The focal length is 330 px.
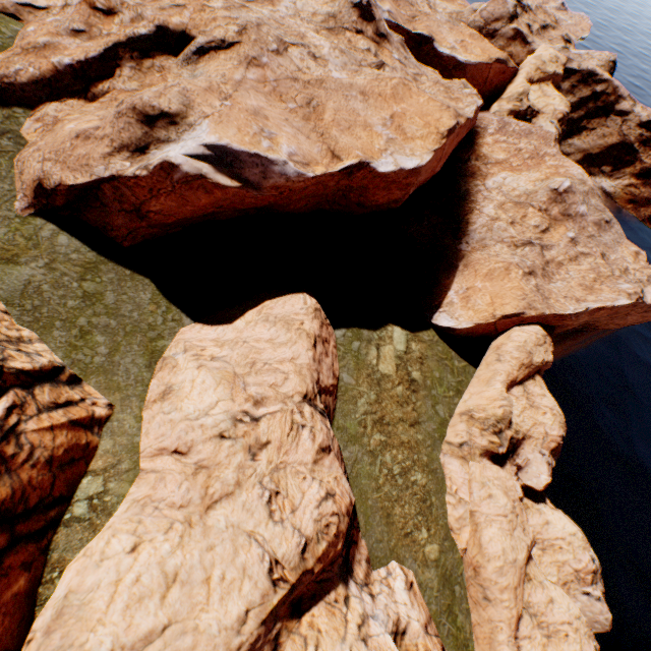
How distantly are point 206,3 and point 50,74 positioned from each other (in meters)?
11.6

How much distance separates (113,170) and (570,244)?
3691cm

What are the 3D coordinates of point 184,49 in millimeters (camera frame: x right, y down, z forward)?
(-9258, -18149, 21391)

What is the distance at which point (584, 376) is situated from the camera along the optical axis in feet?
104

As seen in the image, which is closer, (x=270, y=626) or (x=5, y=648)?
(x=5, y=648)

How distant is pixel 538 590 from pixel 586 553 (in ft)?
18.1

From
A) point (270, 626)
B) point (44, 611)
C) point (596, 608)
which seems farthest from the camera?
point (596, 608)

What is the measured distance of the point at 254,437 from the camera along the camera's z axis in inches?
548

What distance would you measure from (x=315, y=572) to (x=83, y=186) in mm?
20368

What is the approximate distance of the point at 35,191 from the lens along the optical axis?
52.2 ft

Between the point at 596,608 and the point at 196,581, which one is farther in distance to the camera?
the point at 596,608

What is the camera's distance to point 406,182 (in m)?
23.4

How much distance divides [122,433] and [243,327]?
7323mm

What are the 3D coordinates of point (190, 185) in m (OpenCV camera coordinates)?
(-6.42, -6.66, 15.50)

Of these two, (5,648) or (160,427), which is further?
(160,427)

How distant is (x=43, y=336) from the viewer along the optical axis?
14445mm

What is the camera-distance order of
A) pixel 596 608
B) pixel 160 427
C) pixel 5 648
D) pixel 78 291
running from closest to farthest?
pixel 5 648 < pixel 160 427 < pixel 78 291 < pixel 596 608

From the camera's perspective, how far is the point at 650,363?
35156 mm

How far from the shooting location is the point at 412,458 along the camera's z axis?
20672 mm

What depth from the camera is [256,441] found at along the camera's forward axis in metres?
13.9

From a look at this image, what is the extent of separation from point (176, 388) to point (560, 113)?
191 ft

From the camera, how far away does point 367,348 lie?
75.8 ft

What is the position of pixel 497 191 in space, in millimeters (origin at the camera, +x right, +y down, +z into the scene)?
(18539, -14383, 35000)
